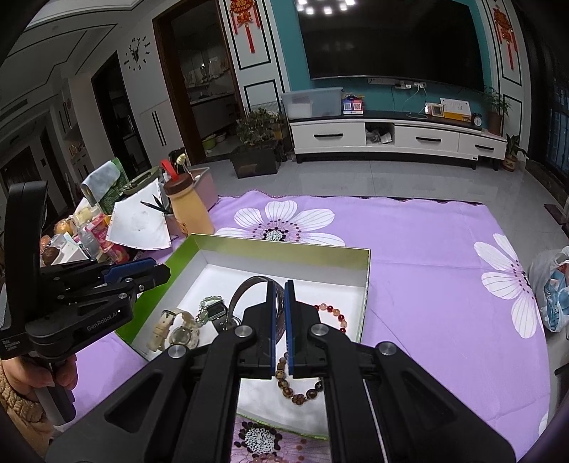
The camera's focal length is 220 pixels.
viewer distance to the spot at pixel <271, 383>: 8.0 inches
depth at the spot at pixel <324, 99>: 57.3 inches
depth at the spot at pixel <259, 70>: 64.0 inches
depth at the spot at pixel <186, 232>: 16.7 inches
